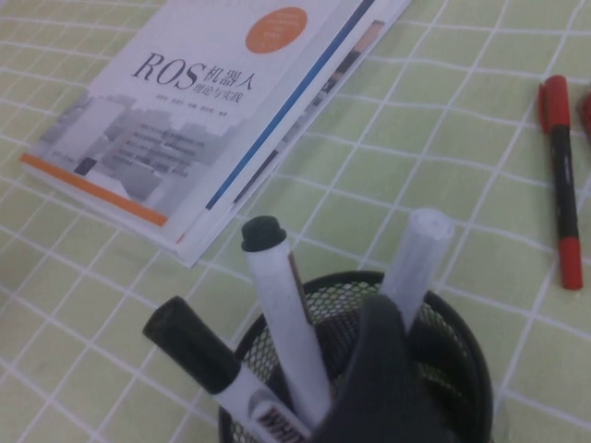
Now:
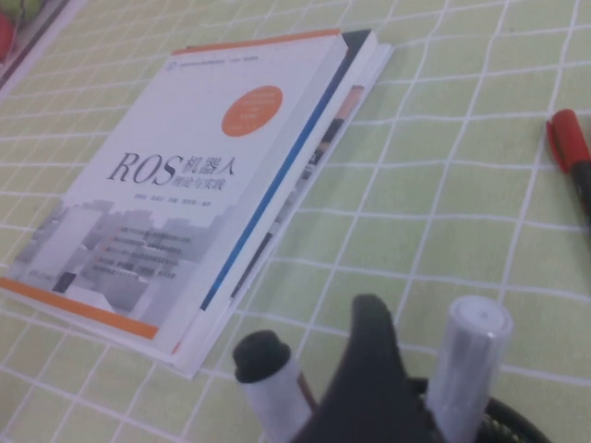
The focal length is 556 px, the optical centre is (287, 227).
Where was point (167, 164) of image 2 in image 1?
[190, 70]
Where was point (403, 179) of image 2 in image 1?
[403, 118]
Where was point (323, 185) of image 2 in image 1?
[331, 113]
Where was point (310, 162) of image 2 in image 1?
[323, 90]
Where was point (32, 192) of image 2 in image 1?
[56, 77]
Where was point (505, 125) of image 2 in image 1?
[505, 81]
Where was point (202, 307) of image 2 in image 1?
[208, 207]
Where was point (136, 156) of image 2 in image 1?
[161, 57]
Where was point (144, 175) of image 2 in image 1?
[167, 78]
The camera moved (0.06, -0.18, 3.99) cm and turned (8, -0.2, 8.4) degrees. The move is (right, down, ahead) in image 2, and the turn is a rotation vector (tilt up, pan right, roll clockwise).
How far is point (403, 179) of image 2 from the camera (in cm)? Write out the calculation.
Same point in image 1: (403, 118)
Lens distortion: small
Corrected for the turn = (403, 118) rotated by (-8, 0.2, -8.4) degrees = (392, 181)
Parallax in x = 392 - 403 = -11 px
Pixels from centre = 392 - 287 = 105 px
Depth = (focal length * move right - pixels from centre * move ahead) / parallax = (556 * 0.06 - 105 * 3.99) / (-11) = (33.36 - 418.95) / (-11) = -385.59 / (-11) = 35.1 cm
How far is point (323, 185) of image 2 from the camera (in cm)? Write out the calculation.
Same point in image 1: (331, 113)
Lens distortion: small
Corrected for the turn = (331, 113) rotated by (-8, 0.2, -8.4) degrees = (321, 187)
Parallax in x = 321 - 323 = -2 px, too small to triangulate
Depth: about 37.5 cm
